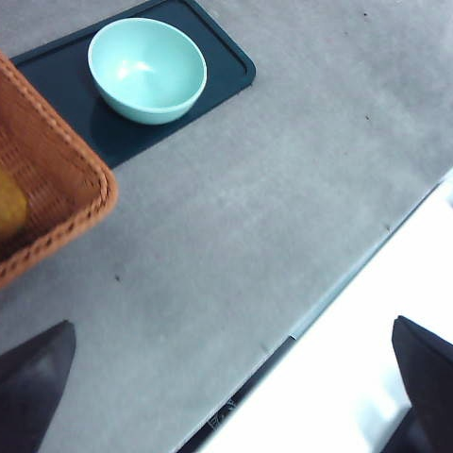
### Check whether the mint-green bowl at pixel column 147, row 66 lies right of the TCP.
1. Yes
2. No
2.

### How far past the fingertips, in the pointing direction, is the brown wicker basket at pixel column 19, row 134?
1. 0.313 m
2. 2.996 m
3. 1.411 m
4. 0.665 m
1.

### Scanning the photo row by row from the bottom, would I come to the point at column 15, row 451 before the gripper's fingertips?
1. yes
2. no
1.

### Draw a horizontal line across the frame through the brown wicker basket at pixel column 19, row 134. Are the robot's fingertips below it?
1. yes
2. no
1.

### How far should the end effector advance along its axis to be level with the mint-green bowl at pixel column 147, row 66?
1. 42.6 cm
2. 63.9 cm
1.

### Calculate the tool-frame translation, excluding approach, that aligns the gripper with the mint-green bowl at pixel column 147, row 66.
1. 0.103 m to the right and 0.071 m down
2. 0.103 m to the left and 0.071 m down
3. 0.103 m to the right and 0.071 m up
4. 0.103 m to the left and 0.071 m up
4.

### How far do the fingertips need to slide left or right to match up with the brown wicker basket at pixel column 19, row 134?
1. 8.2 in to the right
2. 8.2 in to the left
2.

